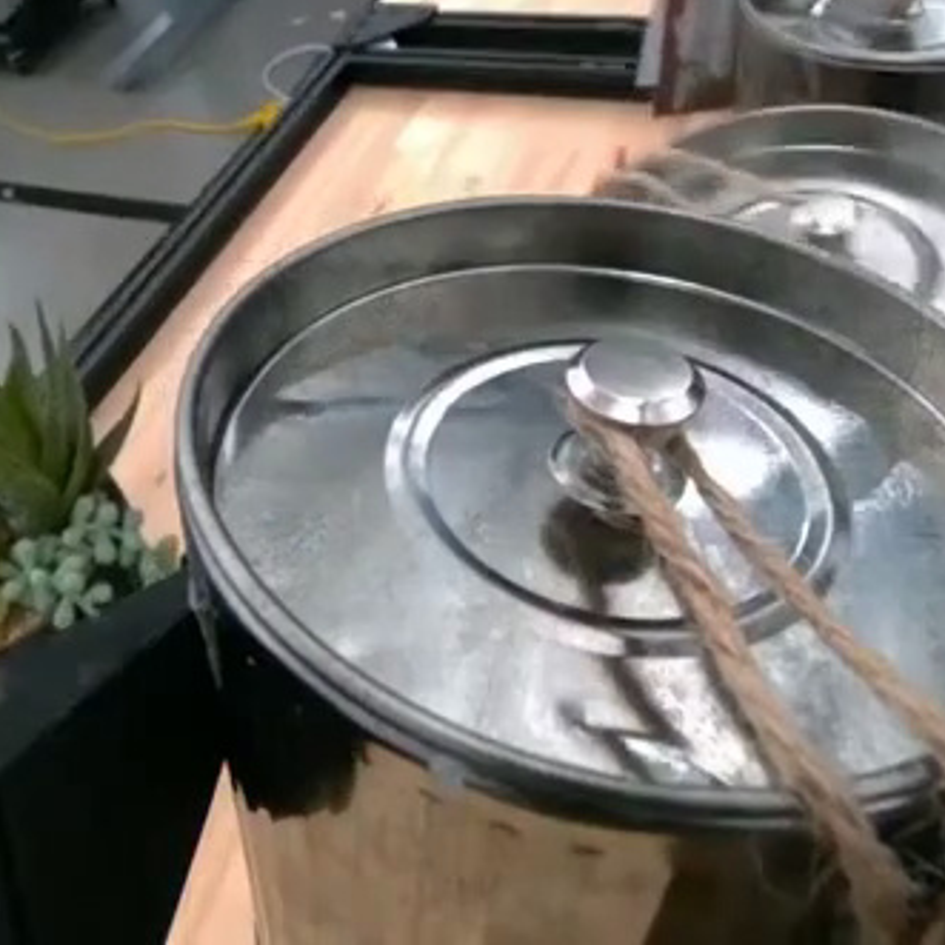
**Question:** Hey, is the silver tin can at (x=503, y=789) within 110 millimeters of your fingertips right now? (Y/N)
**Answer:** Y

